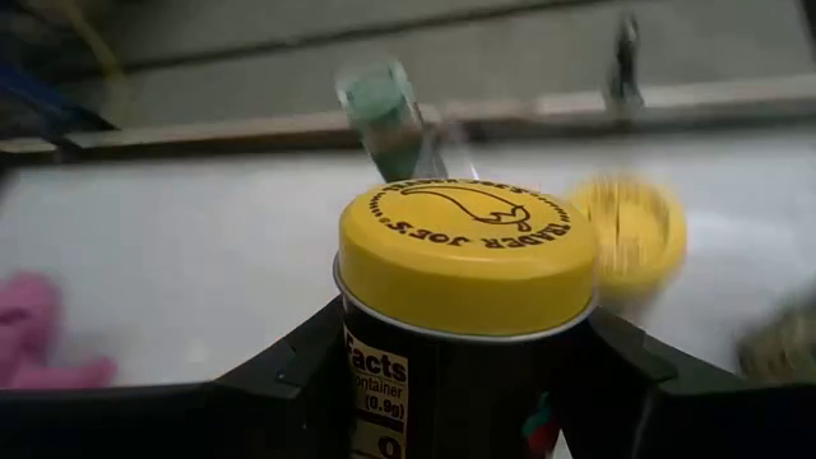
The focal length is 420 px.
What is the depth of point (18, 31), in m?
2.39
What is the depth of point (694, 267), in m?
0.26
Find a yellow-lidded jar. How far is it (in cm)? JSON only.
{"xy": [466, 256], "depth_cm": 6.4}
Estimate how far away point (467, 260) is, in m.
0.06
